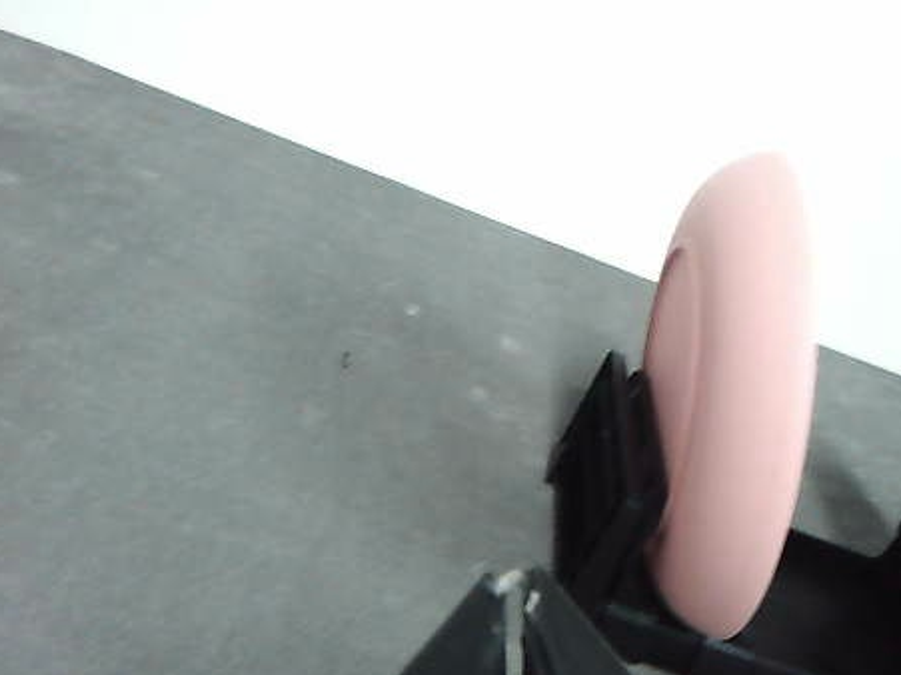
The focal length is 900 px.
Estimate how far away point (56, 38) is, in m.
0.68
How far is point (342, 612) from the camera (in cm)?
34.6
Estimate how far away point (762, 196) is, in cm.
31.8
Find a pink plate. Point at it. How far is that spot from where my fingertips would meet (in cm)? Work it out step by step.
Where the fingertips would meet: at (522, 600), depth ≈ 12.3 cm
Pink plate: at (728, 342), depth ≈ 30.3 cm
Ahead = object depth − fingertip depth = 30.3 − 12.3 = 18.0 cm
Right of the fingertips ≈ 7.0 cm
Down from the fingertips ≈ -4.3 cm
Total distance = √(ahead² + right² + down²) = √(18.0² + 7.0² + (-4.3)²) = 19.8 cm
